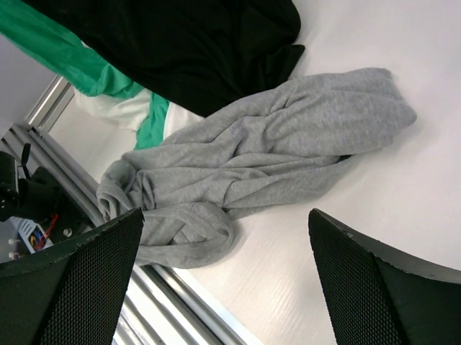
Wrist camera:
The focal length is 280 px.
Holding the grey garment at (276, 147) in place, does the gripper have to shift left to align with it horizontally?
Answer:
no
Suppose the green garment at (37, 35) doesn't move. Would the gripper need to move left to come in line with it?
Answer:
yes
In reach or out of reach: with a 60cm straight-line reach from the fingertips, is the thin white garment at (128, 113) within reach?
Answer:
yes
